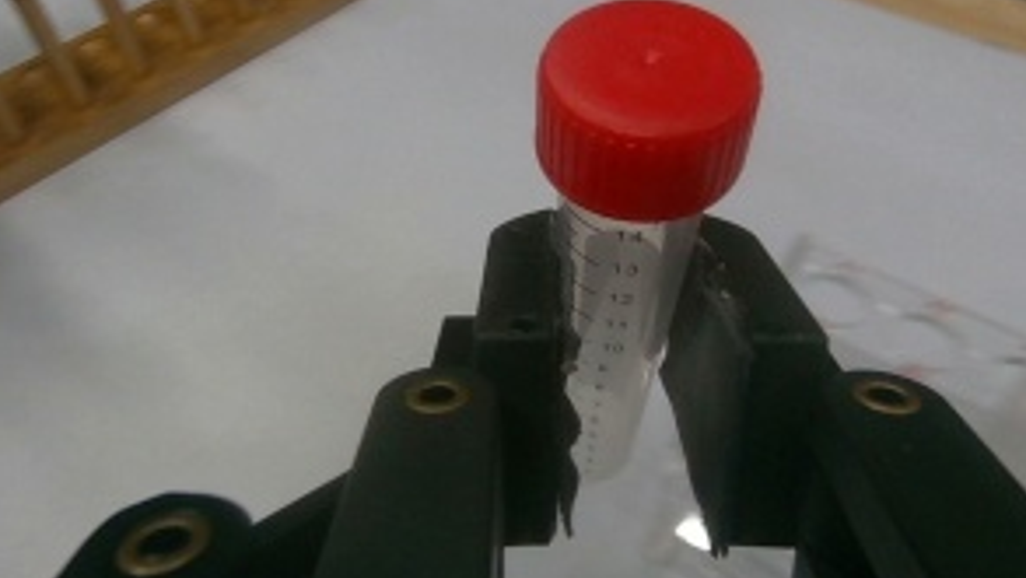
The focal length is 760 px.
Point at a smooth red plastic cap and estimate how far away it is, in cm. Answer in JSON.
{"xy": [649, 68], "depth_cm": 6.1}
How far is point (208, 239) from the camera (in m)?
0.310
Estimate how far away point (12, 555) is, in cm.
22.3
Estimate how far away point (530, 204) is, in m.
0.322
